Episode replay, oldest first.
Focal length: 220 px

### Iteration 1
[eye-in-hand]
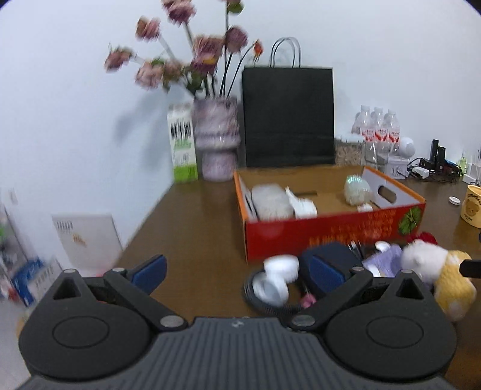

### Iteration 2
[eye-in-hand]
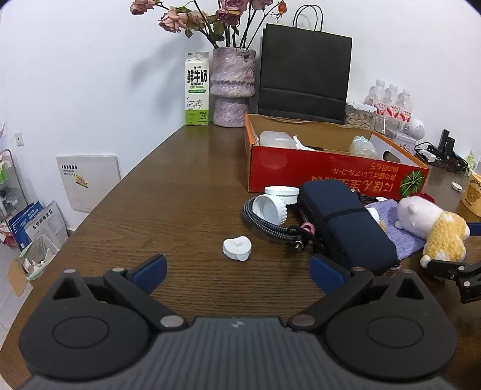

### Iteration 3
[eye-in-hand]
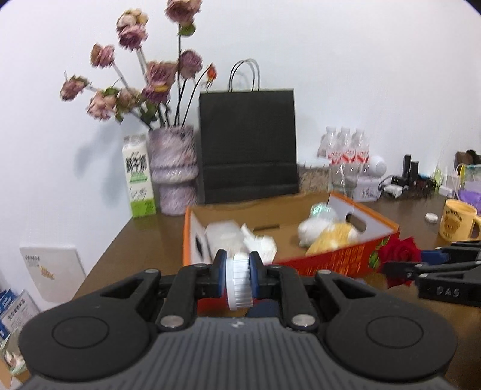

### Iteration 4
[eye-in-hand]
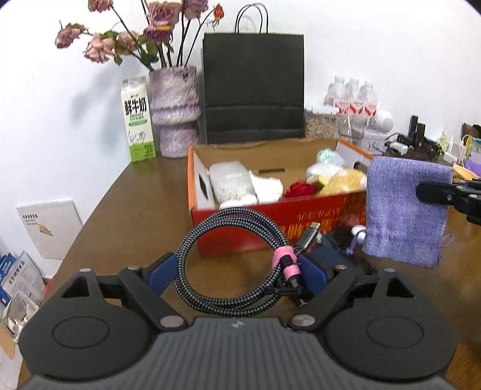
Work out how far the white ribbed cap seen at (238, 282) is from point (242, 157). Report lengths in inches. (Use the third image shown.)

19.4

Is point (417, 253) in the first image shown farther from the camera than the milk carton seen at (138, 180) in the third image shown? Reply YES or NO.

NO

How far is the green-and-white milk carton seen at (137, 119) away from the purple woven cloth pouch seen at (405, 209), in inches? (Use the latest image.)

23.8

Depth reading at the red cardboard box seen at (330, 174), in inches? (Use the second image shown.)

11.9

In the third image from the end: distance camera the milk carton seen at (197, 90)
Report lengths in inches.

23.8

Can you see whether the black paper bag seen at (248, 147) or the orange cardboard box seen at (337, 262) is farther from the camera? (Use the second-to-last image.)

black paper bag

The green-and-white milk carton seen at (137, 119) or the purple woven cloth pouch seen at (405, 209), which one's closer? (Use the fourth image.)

purple woven cloth pouch

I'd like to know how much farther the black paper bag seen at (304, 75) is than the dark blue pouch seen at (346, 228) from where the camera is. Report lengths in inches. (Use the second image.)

13.2

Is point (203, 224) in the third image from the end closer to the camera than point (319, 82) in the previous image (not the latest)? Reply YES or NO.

YES

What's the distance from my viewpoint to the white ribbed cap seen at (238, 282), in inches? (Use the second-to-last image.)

4.8

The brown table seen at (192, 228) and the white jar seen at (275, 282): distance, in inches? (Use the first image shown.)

9.0

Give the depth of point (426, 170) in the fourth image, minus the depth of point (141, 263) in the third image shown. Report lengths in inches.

-8.8

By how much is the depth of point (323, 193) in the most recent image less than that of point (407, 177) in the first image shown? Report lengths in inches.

11.8

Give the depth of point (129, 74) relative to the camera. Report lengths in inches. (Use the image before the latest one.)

22.7

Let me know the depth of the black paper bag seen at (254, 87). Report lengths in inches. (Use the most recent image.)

20.2

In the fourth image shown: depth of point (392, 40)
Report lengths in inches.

20.4

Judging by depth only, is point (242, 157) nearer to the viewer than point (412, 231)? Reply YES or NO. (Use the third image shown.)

NO

